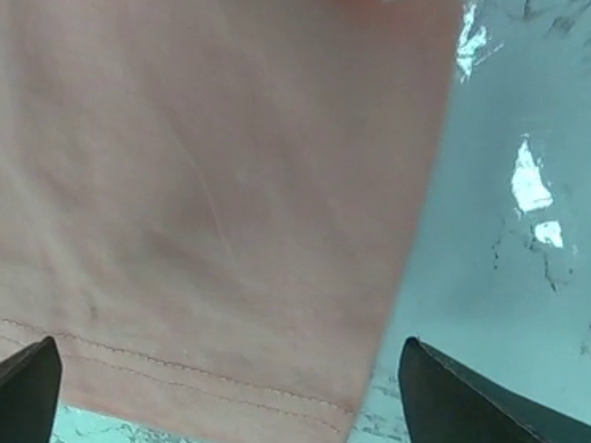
1. how far forward along the tool axis is the pink cloth seen at column 119, row 121 relative to the finger tips
Report lengths in cm.
4.8
2. With respect to the gripper, is the pink cloth seen at column 119, row 121 located on the left or on the right?
left
